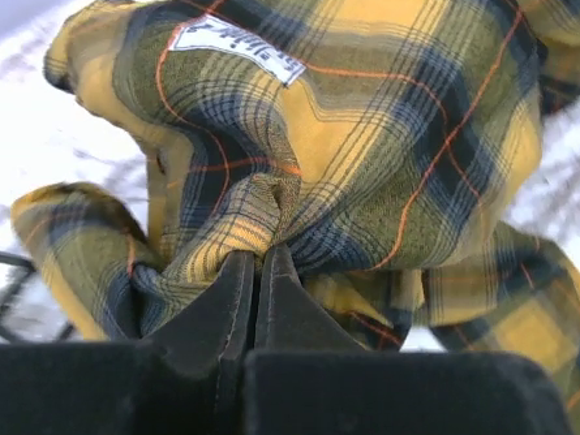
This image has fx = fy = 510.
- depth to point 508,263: 43.3 cm
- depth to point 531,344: 41.2 cm
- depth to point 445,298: 41.6 cm
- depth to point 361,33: 20.8 cm
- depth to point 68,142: 50.1 cm
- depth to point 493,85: 23.7 cm
